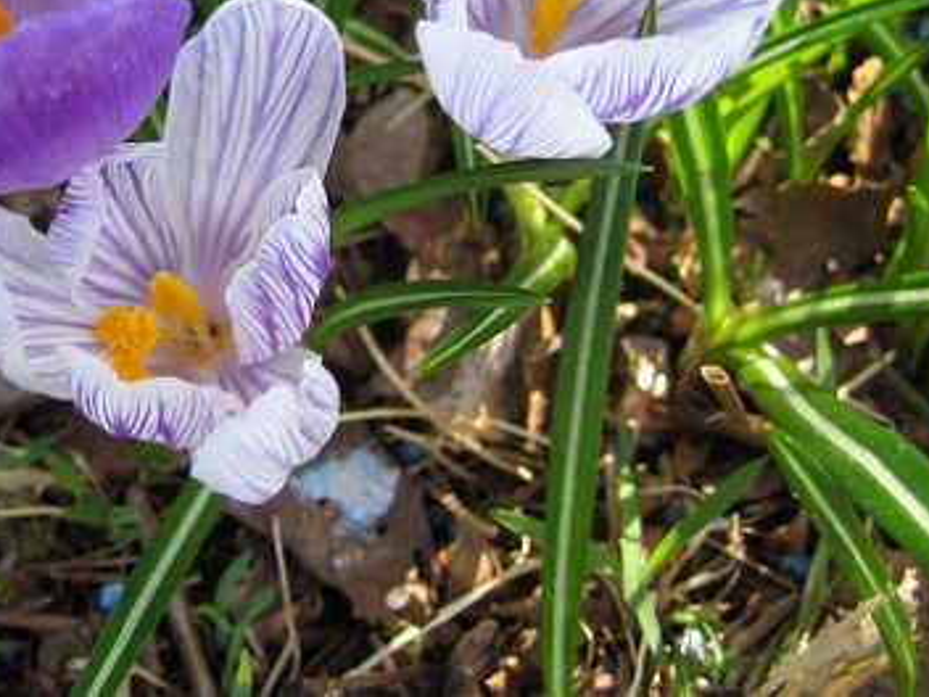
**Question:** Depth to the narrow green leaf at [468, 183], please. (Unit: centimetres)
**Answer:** 27.3 cm.

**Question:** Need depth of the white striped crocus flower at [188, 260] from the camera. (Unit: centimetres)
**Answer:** 27.5 cm.

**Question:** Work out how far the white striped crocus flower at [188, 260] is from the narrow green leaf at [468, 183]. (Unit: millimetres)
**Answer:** 32 mm.

